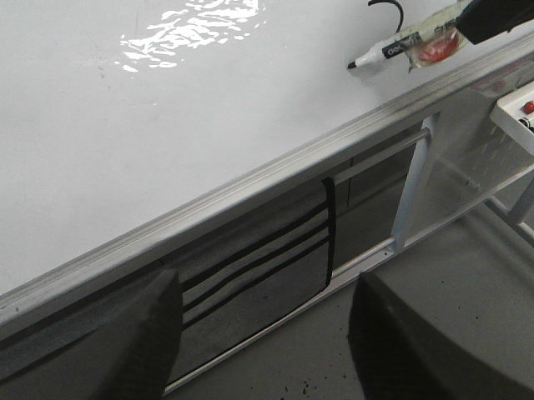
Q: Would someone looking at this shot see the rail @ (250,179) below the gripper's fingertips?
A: no
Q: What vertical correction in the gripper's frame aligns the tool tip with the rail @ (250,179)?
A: down: 3.8 centimetres
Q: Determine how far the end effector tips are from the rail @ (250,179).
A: 20.8 centimetres
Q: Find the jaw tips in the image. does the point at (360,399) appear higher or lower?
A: lower
